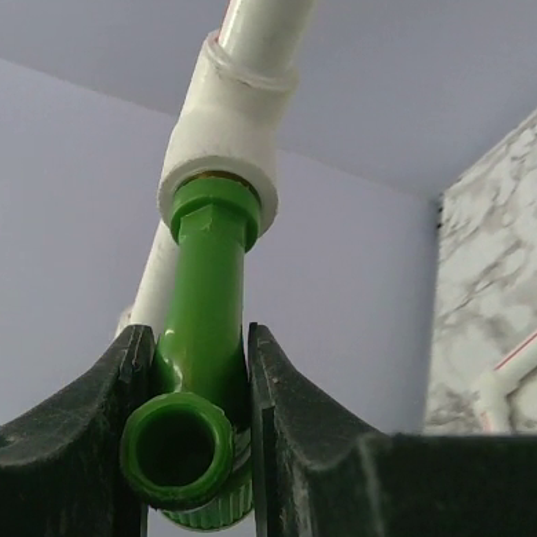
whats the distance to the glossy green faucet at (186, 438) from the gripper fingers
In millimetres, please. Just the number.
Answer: 49
